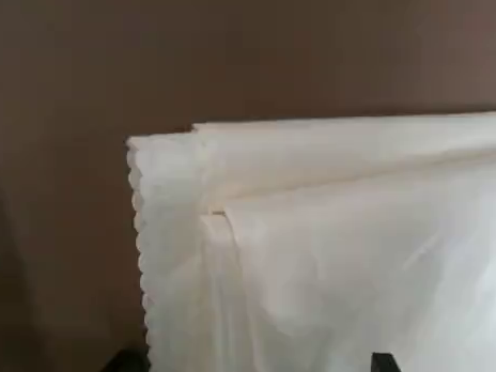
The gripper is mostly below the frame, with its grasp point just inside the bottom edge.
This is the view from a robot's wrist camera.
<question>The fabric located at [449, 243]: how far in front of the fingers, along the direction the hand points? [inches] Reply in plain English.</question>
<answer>The fingertips would draw level with the fabric located at [449, 243] after a forward move of 1.4 in.</answer>
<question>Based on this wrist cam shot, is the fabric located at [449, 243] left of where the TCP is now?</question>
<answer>no</answer>
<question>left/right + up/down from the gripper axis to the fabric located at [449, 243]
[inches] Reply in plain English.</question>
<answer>To center the fabric located at [449, 243] on the tool axis, the gripper moves 3.3 in right and 1.5 in up.</answer>
